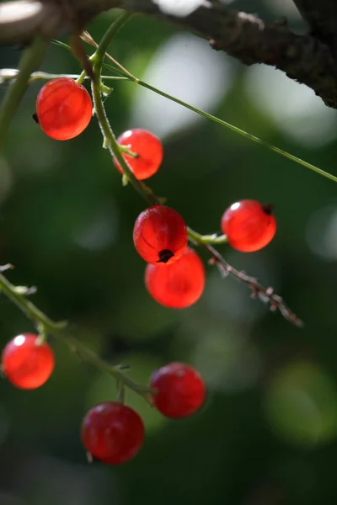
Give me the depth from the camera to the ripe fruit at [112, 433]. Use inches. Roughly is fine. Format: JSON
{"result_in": 5}
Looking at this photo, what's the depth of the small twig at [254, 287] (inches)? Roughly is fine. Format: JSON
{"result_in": 5}
